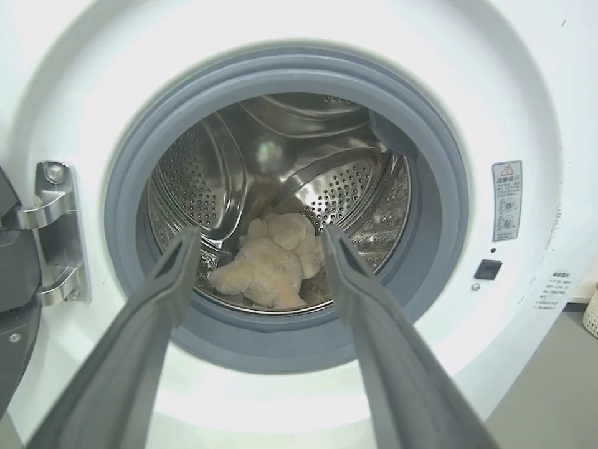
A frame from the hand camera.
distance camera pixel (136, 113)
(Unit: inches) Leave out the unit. 8.6
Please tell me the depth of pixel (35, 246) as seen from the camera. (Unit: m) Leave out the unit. 0.227
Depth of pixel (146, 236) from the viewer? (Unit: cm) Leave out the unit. 29.1
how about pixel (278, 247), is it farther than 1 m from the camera no
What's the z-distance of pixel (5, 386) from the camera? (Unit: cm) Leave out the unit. 22.2
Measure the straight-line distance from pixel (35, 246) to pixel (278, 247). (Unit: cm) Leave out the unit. 39.0
